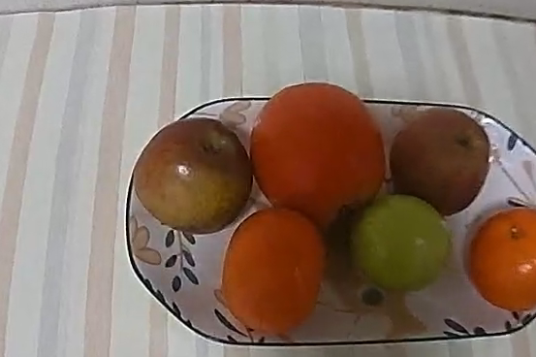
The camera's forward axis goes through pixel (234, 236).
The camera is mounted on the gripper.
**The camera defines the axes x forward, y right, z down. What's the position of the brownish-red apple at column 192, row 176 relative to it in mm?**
(306, -26, -36)

